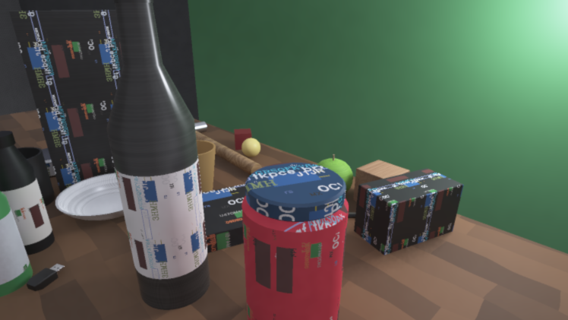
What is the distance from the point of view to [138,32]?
273 millimetres

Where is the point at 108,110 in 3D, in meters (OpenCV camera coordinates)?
(-0.298, -0.084, 0.586)

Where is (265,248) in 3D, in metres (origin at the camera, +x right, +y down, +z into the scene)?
(-0.014, 0.066, 0.262)

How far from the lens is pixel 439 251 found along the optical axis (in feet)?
1.474

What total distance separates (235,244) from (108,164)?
0.314m

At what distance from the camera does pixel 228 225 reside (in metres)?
0.448

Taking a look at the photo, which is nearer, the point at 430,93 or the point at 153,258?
the point at 153,258

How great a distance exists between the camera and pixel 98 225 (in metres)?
0.493

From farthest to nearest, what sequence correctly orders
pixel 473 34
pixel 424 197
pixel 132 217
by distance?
1. pixel 473 34
2. pixel 424 197
3. pixel 132 217

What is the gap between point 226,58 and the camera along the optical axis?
1.324m

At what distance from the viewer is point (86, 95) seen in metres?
0.560

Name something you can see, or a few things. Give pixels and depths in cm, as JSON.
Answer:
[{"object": "ball", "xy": [250, 147], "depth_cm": 72.0}, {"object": "jar", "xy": [294, 256], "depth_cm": 25.7}]

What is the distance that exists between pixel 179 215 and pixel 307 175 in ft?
0.407

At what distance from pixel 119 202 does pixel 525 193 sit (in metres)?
0.773

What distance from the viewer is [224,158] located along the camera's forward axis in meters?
0.712

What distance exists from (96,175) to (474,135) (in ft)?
2.500

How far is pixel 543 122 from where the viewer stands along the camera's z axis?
68.5cm

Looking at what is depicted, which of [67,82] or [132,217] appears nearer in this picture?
[132,217]
